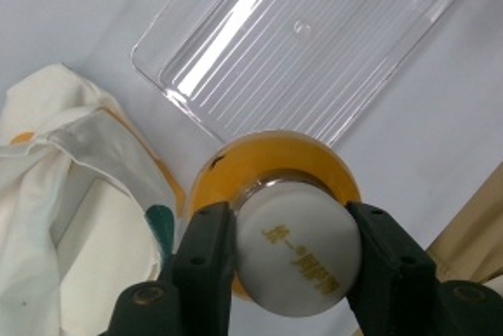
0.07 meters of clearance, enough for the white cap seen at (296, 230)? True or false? true
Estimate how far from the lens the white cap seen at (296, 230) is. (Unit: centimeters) It's roughly 8.9 centimeters from the lens.
